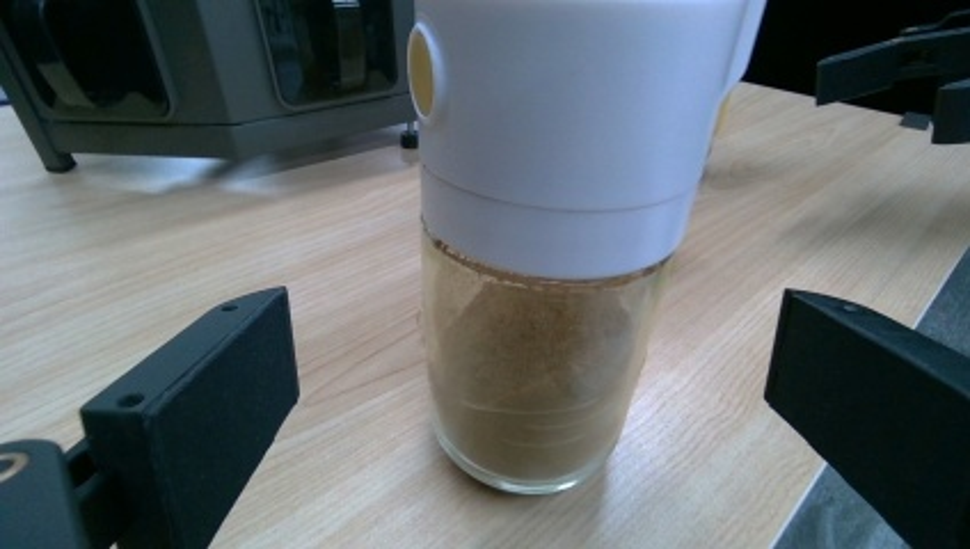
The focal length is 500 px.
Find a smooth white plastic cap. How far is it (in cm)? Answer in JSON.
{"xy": [570, 88], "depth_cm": 8.2}
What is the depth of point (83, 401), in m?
0.170
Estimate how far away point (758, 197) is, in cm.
32.6
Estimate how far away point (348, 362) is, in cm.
19.3
